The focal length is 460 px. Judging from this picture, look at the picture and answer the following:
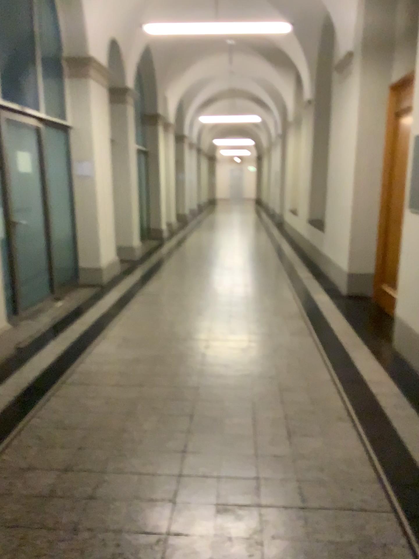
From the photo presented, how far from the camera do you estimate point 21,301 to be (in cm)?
480

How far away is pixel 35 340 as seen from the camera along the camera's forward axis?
4.28 metres

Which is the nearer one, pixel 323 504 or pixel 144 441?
pixel 323 504

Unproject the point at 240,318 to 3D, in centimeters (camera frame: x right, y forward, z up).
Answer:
(33, 481, -47)

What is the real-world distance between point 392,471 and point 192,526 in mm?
1089

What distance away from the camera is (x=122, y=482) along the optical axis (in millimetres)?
2293

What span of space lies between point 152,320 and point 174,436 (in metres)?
2.14

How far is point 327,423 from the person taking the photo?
112 inches

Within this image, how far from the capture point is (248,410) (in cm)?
299

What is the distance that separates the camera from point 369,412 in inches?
118

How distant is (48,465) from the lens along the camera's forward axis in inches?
95.8

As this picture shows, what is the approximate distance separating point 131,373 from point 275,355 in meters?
1.21

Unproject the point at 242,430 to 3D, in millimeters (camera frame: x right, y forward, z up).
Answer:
(201, 2754, -937)

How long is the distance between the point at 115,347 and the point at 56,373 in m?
0.64

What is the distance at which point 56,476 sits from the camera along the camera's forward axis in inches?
92.2

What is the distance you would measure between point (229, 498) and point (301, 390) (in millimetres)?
1246

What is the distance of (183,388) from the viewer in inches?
130

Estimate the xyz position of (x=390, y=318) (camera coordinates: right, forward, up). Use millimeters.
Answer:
(1819, 4605, -454)

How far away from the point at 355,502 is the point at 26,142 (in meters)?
4.60
